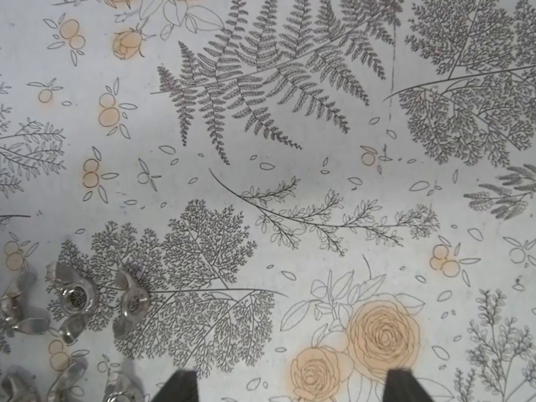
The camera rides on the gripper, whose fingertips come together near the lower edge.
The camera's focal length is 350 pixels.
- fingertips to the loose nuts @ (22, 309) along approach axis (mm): 86
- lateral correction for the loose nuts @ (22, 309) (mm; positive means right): -152
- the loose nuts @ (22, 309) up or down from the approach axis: down
